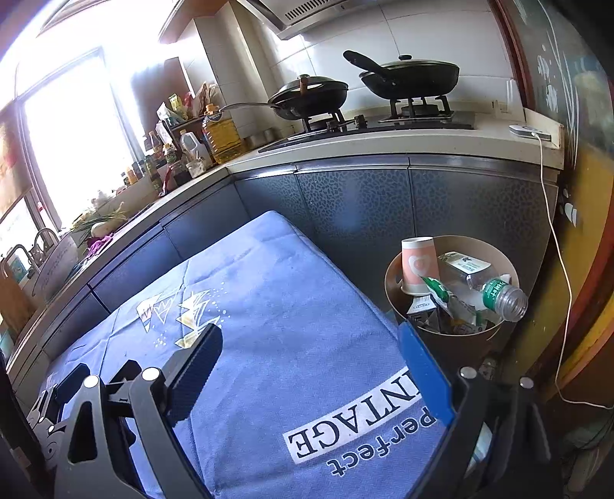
Question: Compare pixel (146, 258) with pixel (350, 404): which one is closer to the camera?
Answer: Pixel (350, 404).

Question: does pixel (391, 146) sit closer to the lens than pixel (184, 317) does
Answer: No.

Question: Give the depth of pixel (149, 268) relative to the camera.
Answer: 75.9 cm.

